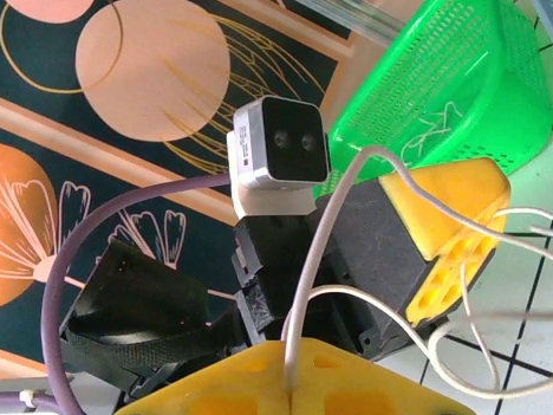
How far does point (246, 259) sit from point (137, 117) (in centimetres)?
63.4

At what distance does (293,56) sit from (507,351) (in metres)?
0.62

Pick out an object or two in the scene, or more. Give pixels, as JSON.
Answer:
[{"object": "pale cable", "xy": [300, 290]}]

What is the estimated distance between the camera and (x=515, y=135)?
38.2cm

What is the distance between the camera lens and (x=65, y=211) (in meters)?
0.73

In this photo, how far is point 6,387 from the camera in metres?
0.32

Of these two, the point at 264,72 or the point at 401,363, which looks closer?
the point at 401,363

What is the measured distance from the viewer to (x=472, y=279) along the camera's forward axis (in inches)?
7.33

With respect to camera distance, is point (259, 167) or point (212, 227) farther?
point (212, 227)

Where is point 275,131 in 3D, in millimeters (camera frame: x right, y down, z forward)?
(0, -37, 224)

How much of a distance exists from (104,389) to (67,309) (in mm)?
486

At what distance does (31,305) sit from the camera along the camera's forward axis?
2.349 feet

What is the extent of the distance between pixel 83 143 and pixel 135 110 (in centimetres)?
9.8

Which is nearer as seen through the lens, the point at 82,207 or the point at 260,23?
the point at 82,207

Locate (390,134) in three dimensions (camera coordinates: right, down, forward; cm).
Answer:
(16.9, -10.9, 68.7)

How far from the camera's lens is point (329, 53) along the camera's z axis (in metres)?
0.84

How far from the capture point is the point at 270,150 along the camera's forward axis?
220mm

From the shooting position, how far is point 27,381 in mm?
321
